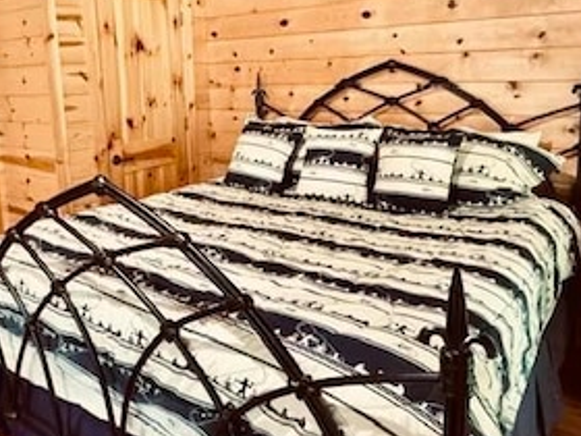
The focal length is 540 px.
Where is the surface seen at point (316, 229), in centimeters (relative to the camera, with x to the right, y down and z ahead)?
(9, 3, 212)

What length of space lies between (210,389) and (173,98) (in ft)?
8.61

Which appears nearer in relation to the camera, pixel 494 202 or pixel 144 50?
pixel 494 202

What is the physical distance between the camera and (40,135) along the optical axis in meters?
2.91

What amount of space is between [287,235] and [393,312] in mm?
730

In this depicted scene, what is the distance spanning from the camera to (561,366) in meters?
2.42

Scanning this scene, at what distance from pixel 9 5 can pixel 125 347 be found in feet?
7.70

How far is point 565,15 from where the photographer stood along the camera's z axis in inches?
96.5

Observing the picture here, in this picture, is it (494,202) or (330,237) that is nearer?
(330,237)

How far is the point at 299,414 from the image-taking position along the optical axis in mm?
1171

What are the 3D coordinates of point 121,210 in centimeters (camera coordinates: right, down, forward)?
(-72, -4, 225)

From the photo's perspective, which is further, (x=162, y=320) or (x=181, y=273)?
(x=181, y=273)

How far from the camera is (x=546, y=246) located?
2.03 meters

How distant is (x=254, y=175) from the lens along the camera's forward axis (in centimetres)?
278

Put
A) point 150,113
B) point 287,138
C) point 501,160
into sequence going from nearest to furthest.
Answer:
point 501,160 < point 287,138 < point 150,113

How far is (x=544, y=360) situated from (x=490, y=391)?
32.4 inches

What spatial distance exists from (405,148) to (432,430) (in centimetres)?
158

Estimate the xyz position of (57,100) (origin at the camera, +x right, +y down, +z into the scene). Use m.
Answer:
(-1.24, -0.63, 2.75)

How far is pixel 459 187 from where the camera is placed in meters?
2.39

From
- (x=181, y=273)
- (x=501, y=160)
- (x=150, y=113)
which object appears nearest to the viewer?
(x=181, y=273)

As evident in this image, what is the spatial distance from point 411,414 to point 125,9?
2811 millimetres

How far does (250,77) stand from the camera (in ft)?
11.3

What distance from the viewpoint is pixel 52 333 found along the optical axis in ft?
5.29
